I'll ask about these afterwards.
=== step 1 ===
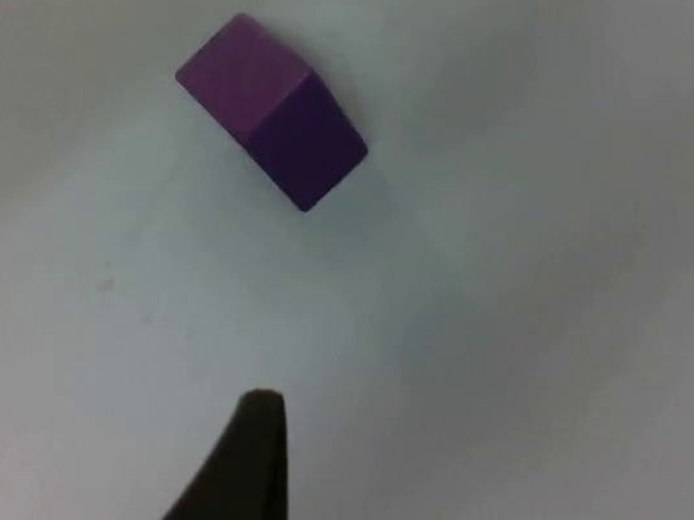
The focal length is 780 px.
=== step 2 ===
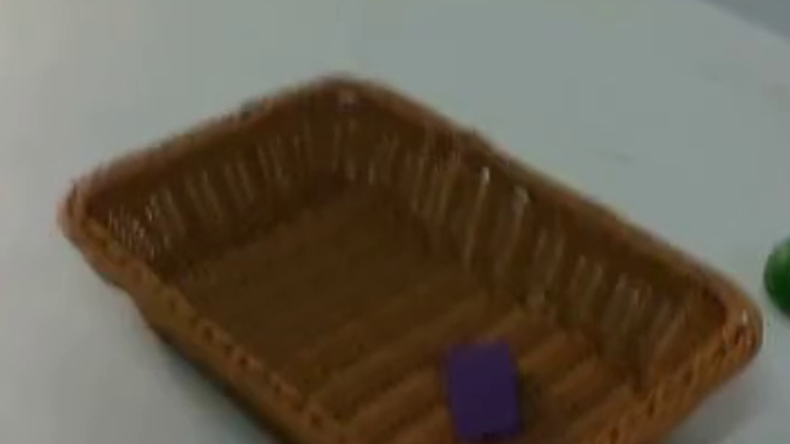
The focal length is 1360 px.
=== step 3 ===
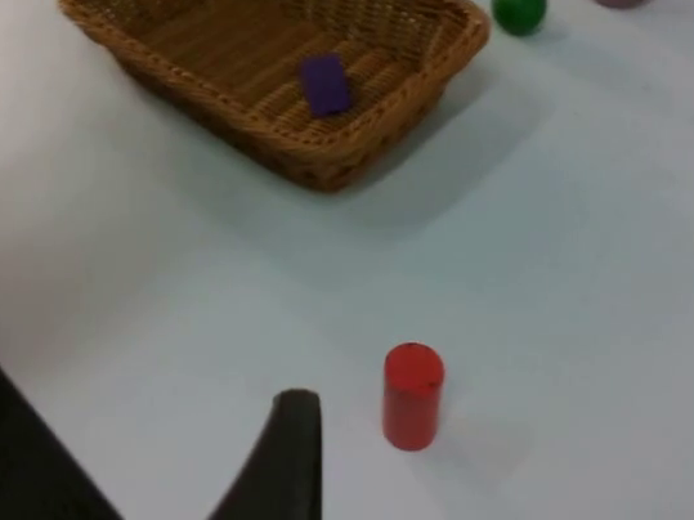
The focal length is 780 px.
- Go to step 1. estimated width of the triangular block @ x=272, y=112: 3 centimetres
